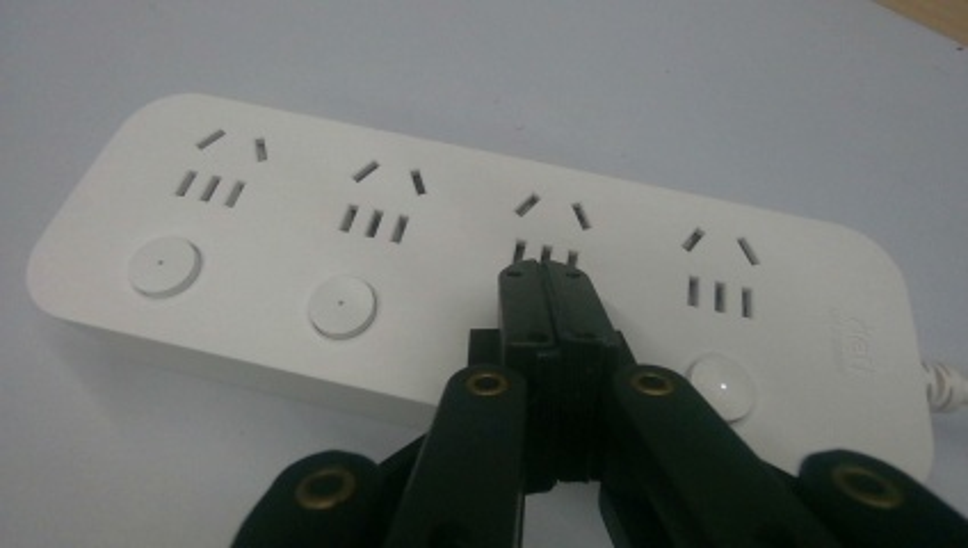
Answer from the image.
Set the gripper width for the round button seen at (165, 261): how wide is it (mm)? approximately 16 mm
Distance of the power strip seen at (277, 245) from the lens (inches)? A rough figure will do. approximately 5 in
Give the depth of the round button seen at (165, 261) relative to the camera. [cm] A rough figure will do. approximately 11 cm
